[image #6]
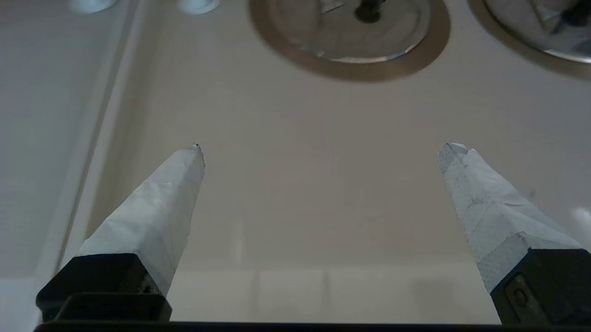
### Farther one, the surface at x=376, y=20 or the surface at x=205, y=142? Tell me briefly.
The surface at x=376, y=20 is the more distant one.

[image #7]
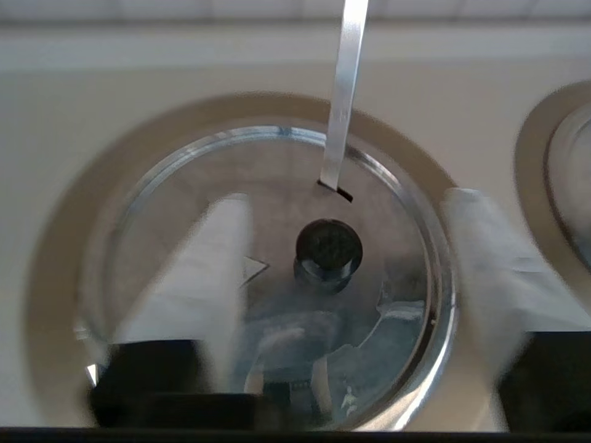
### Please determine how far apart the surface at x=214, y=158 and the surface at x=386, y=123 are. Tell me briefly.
About 155 millimetres.

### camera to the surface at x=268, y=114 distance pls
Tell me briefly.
The camera is 339 millimetres from the surface at x=268, y=114.

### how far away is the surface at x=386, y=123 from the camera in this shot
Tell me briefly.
I'd say 357 millimetres.

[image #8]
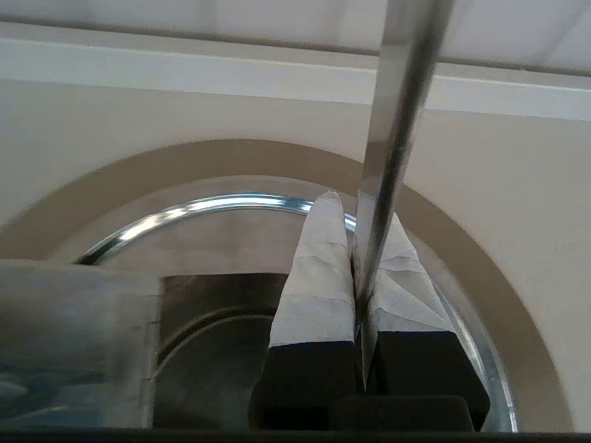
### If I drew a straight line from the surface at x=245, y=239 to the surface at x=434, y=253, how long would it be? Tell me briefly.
I'd say 114 millimetres.

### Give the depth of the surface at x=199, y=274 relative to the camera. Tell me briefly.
The surface at x=199, y=274 sits about 224 millimetres away.

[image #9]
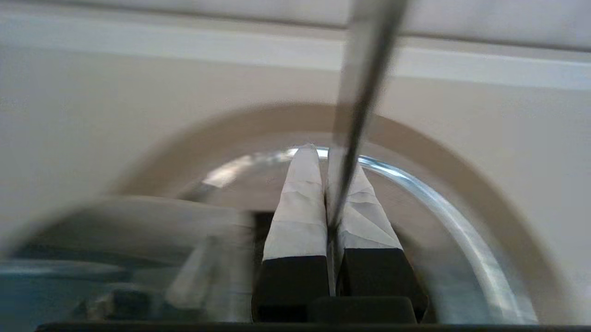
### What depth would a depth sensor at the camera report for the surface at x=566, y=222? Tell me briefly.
That's 221 millimetres.

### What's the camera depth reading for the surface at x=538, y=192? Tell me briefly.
Close to 232 millimetres.

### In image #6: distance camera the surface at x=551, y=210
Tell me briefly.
330 millimetres.

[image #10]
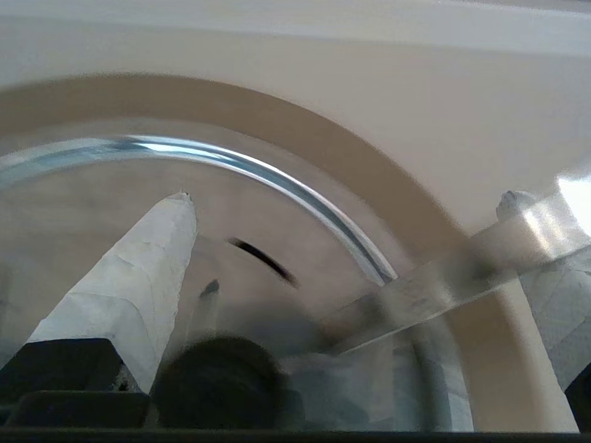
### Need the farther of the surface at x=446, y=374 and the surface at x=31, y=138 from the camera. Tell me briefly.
The surface at x=31, y=138.

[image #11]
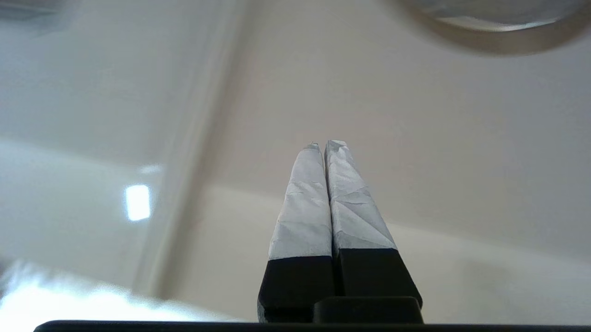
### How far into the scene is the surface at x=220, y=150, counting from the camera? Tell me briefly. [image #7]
It's about 327 millimetres away.

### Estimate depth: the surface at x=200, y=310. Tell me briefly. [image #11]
Looks like 303 millimetres.

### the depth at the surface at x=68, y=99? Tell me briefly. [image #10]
Roughly 204 millimetres from the viewpoint.

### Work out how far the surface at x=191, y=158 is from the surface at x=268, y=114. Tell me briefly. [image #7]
I'd say 74 millimetres.

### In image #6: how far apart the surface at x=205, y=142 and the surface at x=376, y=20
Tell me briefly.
Best guess: 307 millimetres.

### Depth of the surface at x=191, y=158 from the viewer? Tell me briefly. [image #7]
Somewhere near 320 millimetres.

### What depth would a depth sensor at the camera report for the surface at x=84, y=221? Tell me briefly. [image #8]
Maybe 231 millimetres.

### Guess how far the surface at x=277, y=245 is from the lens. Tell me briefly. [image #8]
I'd say 235 millimetres.

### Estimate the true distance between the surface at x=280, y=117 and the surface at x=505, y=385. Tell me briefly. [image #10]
~166 millimetres

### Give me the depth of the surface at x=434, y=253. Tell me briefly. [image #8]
Estimated at 240 millimetres.

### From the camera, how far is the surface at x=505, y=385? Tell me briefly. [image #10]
About 170 millimetres from the camera.

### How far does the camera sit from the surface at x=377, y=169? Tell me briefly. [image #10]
The camera is 207 millimetres from the surface at x=377, y=169.

